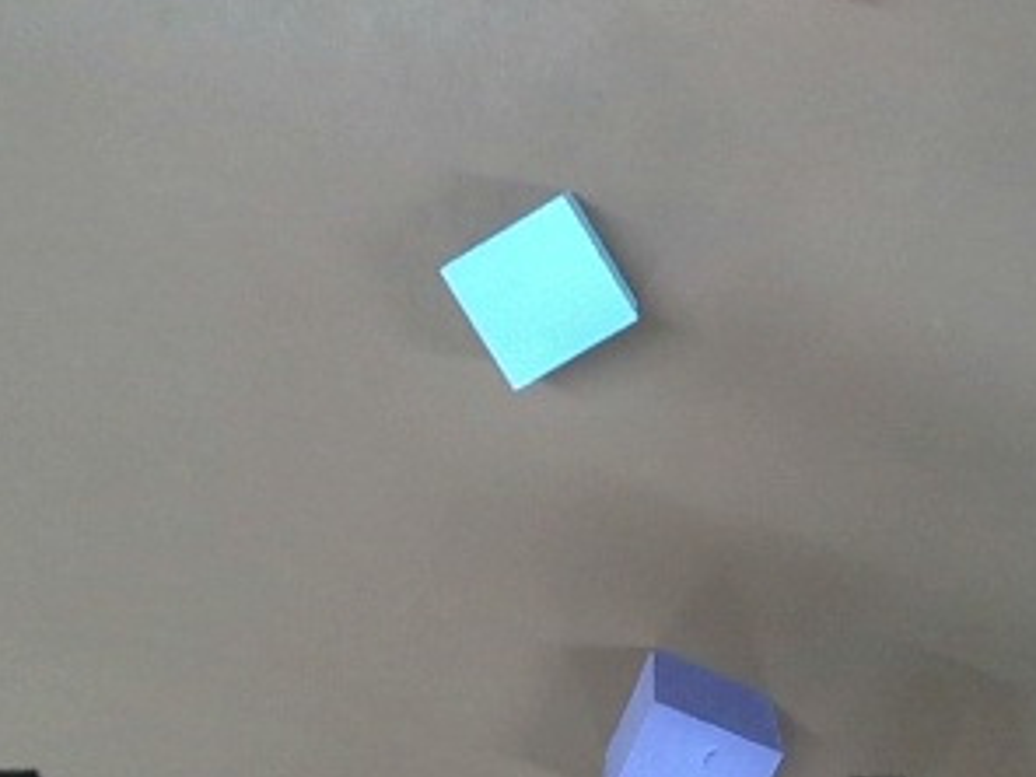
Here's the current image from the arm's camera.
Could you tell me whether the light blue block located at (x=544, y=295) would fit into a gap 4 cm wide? No.
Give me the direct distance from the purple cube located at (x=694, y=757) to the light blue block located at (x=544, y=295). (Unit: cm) 21.1 cm.
